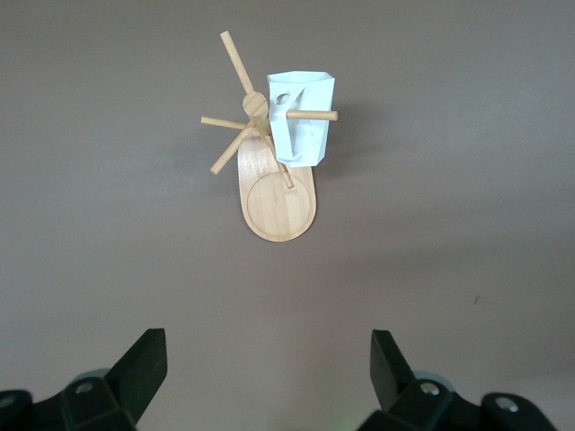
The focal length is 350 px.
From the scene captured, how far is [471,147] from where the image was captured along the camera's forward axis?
64.3 centimetres

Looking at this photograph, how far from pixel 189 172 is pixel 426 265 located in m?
0.483

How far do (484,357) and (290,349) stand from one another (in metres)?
0.383

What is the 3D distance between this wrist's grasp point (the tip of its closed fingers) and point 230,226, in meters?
0.510

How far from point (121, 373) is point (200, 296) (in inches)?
22.84

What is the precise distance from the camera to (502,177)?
25.50 inches

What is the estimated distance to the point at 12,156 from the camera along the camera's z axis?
25.63 inches

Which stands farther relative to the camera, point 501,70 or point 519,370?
point 519,370

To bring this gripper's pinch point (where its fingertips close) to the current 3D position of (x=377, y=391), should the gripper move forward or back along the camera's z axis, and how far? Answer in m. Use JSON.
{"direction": "back", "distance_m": 0.025}

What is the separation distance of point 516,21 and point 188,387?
0.925 metres

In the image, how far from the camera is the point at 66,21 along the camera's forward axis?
0.628m

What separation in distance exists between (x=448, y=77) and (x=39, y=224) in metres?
0.819

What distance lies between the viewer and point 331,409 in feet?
2.276

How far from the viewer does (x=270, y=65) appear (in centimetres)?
63.3

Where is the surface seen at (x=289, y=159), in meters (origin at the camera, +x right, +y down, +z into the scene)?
(-0.001, -0.073, 0.424)

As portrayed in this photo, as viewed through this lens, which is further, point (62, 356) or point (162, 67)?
point (62, 356)

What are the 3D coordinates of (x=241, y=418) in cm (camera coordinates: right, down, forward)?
(-9.9, 40.3, 69.7)

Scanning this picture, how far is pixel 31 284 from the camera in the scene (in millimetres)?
674

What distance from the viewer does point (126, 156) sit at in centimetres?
65.0

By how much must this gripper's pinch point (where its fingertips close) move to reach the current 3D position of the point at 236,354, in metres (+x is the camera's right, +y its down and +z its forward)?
(-0.096, 0.204, 0.521)

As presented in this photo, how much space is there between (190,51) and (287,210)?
1.119 feet

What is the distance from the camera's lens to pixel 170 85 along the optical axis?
0.638 m

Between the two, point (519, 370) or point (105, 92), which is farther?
point (519, 370)

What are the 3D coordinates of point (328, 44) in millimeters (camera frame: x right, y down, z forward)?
(69, -318, 628)

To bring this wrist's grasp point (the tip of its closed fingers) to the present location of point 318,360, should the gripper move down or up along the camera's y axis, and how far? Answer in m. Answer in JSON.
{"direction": "down", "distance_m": 0.216}
